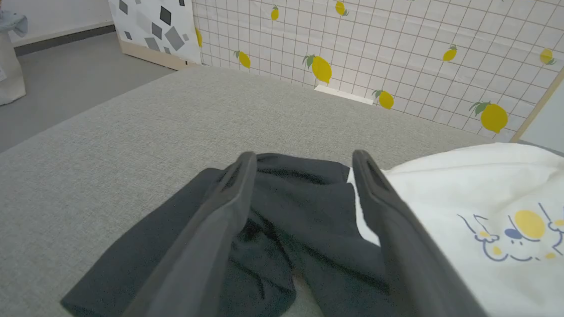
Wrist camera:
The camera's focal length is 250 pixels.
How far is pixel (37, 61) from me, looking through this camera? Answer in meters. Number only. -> 1.145
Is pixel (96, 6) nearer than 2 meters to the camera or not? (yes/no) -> yes
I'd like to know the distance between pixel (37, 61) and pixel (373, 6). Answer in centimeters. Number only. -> 150.0
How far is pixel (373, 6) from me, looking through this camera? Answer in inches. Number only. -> 25.9
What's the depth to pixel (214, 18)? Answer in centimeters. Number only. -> 90.1
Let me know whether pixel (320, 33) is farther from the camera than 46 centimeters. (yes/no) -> yes
